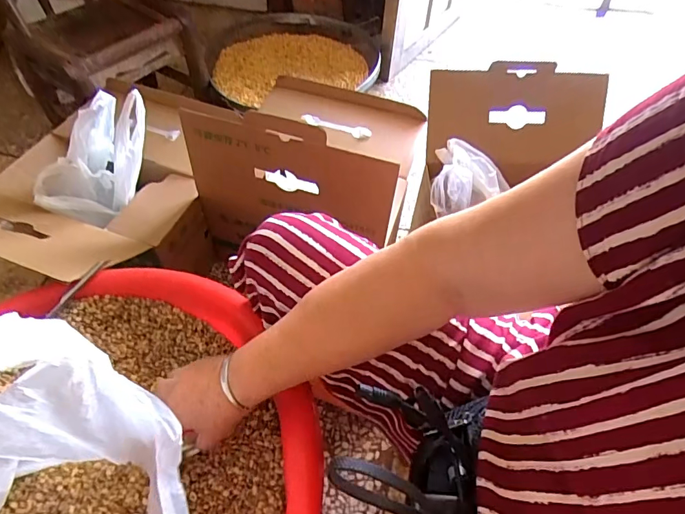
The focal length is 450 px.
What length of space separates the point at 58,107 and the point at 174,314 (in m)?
1.04

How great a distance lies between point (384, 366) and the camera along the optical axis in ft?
1.50

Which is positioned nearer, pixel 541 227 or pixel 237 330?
pixel 541 227

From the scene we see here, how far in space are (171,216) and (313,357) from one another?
62.5 cm

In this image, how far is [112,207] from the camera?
0.90 meters

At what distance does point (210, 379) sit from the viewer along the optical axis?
0.43m

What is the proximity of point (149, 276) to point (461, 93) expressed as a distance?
67.8 cm

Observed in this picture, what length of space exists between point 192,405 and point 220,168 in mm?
504

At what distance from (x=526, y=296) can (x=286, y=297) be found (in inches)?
8.97

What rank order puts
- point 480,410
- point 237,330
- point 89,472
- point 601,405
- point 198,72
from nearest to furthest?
point 601,405 < point 480,410 < point 89,472 < point 237,330 < point 198,72

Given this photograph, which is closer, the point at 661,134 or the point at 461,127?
the point at 661,134

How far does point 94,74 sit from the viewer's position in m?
1.11

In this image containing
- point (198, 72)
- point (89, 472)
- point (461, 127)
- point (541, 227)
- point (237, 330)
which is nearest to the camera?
point (541, 227)

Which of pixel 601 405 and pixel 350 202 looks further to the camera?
pixel 350 202

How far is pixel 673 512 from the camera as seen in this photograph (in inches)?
8.62

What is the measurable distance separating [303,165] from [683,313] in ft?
1.99

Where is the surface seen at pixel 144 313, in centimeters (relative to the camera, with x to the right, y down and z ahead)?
(-29.1, 8.3, 65.8)

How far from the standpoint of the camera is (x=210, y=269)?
1069mm

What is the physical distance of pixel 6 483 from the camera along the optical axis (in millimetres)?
454

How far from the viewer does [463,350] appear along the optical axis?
17.11 inches

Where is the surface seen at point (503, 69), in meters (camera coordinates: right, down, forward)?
(0.325, -0.378, 0.908)

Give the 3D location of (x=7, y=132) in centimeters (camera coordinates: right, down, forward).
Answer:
(-98.1, -36.3, 130.9)

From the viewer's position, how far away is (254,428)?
0.54 meters
